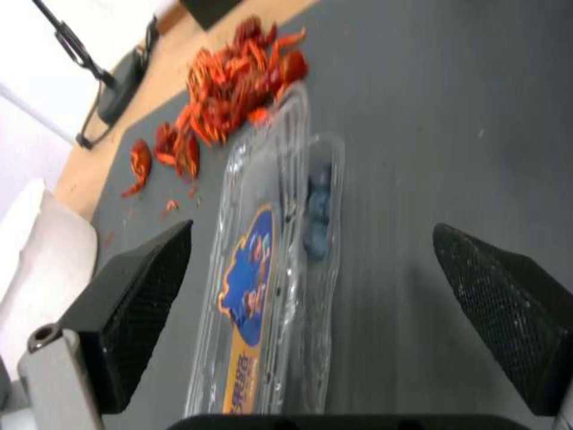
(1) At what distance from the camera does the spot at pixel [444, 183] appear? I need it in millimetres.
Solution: Approximately 183mm.
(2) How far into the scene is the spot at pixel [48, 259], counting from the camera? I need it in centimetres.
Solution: Close to 36.8cm.
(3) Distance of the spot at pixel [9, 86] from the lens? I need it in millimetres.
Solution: 939mm, roughly.
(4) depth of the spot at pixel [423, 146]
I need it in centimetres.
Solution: The spot at pixel [423, 146] sits about 20.0cm away.
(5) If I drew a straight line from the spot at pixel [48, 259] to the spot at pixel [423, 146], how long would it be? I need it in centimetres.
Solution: Looks like 44.3cm.
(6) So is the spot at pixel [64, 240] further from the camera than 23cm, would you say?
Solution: yep
